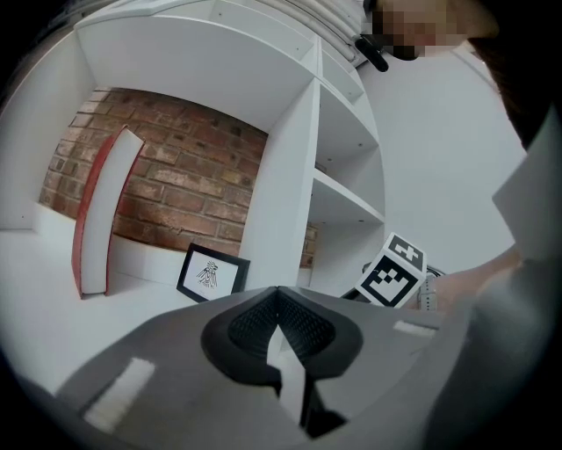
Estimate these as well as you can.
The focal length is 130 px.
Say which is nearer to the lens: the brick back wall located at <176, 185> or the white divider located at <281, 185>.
white divider

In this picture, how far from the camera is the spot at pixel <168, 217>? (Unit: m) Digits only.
0.310

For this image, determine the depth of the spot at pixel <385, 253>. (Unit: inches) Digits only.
5.1

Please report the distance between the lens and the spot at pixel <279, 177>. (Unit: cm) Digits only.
21.7

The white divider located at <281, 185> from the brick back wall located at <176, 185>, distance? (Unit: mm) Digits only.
329

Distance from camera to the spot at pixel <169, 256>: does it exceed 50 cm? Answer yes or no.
No

